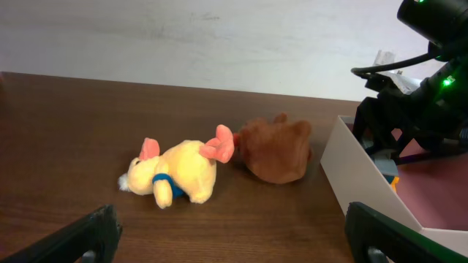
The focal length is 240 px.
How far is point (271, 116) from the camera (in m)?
0.53
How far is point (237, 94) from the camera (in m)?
0.62
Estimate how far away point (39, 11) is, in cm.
53.1
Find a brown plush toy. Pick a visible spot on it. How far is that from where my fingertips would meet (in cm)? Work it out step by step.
Where the fingertips would meet: pixel (232, 216), depth ≈ 9.5 cm
Brown plush toy: pixel (272, 143), depth ≈ 32.8 cm
Ahead = object depth − fingertip depth = 32.8 − 9.5 = 23.3 cm
Right of the fingertips ≈ 5.2 cm
Down from the fingertips ≈ -1.8 cm
Straight-line distance = √(ahead² + right² + down²) = √(23.3² + 5.2² + (-1.8)²) = 23.9 cm
